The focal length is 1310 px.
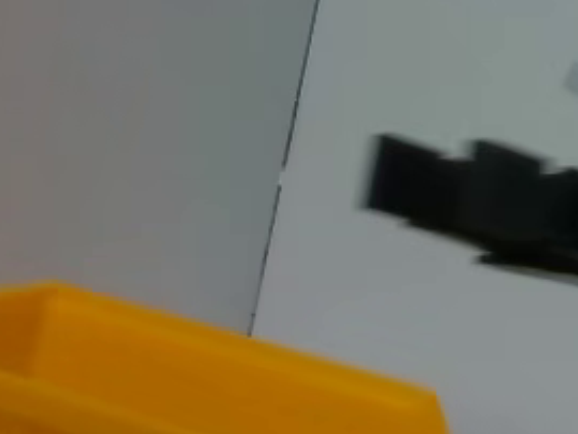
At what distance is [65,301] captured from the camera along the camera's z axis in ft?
1.875

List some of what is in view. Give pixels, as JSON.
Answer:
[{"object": "trash can", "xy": [181, 422]}]

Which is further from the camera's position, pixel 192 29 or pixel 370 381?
pixel 192 29

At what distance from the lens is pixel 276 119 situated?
883 millimetres

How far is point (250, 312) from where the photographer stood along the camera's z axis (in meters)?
0.914

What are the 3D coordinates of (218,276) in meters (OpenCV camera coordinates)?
(-0.046, 0.038, 0.862)

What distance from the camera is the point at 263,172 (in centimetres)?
88.3

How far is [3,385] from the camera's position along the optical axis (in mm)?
429

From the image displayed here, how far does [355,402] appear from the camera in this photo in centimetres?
51.9

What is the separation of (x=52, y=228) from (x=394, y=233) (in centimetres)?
27.2

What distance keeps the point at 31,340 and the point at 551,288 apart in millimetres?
394

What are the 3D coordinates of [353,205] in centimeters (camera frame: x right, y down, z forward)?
(4.4, -0.8, 89.5)

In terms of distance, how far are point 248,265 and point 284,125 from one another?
0.098 m

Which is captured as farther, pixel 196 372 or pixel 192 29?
pixel 192 29

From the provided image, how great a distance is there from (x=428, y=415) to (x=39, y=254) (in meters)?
0.260

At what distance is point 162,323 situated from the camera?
1.822ft

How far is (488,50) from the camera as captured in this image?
2.796 feet

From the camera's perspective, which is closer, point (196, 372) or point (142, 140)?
point (196, 372)
